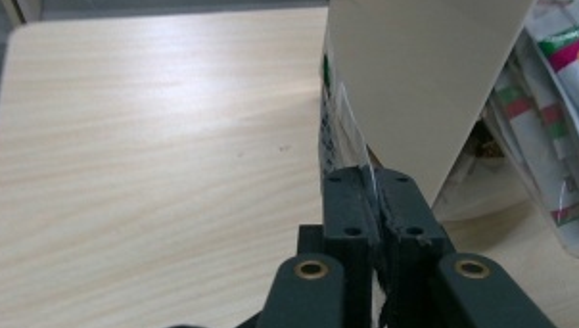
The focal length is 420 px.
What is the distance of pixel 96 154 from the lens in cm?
29.3

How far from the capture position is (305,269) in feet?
0.244

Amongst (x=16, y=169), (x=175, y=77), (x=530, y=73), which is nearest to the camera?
(x=530, y=73)

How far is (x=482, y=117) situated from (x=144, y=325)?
0.196 metres

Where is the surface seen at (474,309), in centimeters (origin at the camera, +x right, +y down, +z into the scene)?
(2.8, 2.2, 5.9)

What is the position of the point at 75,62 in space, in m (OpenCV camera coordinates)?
(-0.174, -0.083, 0.361)

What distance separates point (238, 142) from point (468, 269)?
0.252m

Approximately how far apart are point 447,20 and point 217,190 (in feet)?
0.567

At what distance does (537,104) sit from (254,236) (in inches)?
6.72

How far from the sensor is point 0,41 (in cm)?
141.5

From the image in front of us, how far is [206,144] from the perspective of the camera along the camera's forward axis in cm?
30.8

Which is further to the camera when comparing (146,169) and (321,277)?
(146,169)

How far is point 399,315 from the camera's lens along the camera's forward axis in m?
0.079

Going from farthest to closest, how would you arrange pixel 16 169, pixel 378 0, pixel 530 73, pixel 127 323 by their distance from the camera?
pixel 16 169 > pixel 378 0 > pixel 127 323 > pixel 530 73

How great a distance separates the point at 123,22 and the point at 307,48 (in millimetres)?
175

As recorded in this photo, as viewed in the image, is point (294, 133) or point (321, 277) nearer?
point (321, 277)

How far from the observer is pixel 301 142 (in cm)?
31.7

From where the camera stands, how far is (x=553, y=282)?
246mm

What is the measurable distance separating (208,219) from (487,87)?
0.580ft

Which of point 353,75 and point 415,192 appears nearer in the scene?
point 415,192

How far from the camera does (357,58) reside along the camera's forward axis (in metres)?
0.276

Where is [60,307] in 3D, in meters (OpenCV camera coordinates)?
(-0.115, 0.073, 0.221)

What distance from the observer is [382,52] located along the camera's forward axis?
0.246 meters
